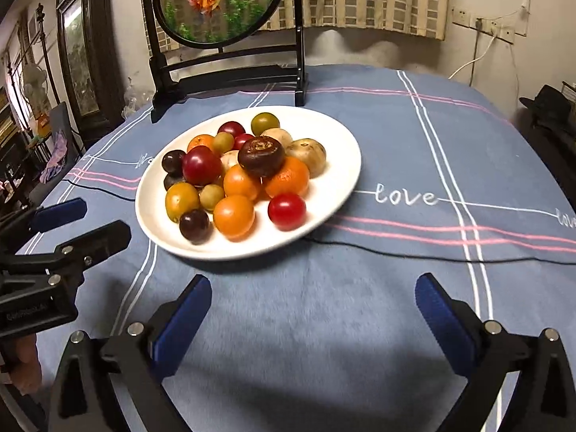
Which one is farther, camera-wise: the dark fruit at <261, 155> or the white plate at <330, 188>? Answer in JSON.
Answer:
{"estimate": "white plate"}
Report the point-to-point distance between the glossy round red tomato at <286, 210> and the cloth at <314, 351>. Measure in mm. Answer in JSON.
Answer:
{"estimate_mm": 112}
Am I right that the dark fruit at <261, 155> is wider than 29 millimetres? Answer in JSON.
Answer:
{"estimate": true}
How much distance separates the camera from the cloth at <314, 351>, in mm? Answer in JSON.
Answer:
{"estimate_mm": 147}
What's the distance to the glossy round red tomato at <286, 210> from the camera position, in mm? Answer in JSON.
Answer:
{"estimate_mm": 198}
